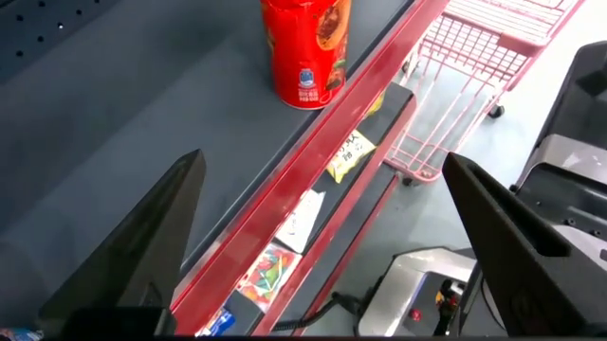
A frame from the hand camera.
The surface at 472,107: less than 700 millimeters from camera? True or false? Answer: False.
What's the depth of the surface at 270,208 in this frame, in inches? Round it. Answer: 10
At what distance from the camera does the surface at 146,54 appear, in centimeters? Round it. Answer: 32
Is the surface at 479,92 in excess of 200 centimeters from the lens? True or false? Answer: False.
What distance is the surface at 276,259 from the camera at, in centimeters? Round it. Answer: 61
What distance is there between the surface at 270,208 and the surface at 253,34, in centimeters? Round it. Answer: 19
